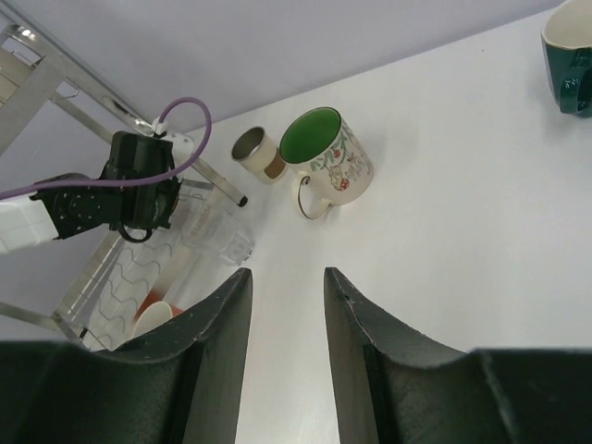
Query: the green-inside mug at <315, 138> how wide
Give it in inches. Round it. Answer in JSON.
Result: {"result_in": 4}
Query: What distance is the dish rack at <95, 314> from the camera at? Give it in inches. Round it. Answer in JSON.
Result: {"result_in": 28}
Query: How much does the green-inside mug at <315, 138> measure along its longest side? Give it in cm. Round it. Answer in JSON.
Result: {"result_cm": 14}
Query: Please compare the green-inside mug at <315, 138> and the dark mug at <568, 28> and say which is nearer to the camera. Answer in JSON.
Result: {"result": "dark mug"}
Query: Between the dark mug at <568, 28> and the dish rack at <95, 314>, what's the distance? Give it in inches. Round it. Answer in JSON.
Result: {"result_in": 33}
